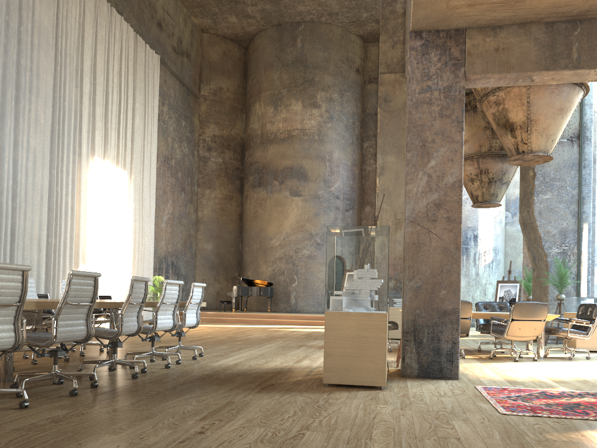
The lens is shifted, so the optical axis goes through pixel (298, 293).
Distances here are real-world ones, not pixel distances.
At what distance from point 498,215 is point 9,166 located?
16.1m

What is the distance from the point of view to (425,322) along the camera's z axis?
5.64 metres

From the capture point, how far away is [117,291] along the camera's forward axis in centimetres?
1452

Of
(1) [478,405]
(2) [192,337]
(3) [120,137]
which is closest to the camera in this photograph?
(1) [478,405]

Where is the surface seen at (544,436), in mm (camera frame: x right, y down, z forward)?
(1554, 904, 3233)

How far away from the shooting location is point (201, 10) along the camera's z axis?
755 inches

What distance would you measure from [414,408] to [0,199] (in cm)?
954

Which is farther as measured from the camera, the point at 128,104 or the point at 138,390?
the point at 128,104

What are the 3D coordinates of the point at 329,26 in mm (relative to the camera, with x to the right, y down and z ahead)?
(1186, -10329, 19848)

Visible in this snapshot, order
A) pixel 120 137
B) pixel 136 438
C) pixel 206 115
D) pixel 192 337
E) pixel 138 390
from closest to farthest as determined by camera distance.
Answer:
pixel 136 438
pixel 138 390
pixel 192 337
pixel 120 137
pixel 206 115

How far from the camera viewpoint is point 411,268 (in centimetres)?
568

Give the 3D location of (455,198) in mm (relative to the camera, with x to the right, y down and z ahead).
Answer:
(1719, -1035, 5605)

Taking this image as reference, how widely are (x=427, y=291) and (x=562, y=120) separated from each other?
239 inches

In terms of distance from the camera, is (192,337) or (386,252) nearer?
(192,337)

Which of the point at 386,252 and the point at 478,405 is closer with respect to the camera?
the point at 478,405

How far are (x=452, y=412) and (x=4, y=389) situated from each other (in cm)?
325

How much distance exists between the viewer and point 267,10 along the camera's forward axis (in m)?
19.1

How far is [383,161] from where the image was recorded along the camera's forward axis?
12651 millimetres

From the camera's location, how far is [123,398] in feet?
13.5

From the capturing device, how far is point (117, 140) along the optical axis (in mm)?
14405

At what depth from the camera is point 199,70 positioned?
20.6 meters

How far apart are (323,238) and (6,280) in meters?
16.6

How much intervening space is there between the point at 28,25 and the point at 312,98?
10989mm
